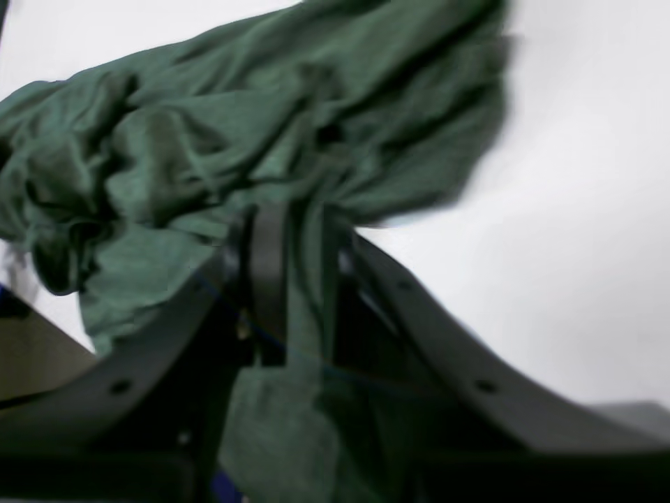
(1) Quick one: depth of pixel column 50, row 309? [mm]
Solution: 340 mm
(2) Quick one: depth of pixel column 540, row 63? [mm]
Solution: 138 mm
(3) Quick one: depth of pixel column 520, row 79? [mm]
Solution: 141 mm
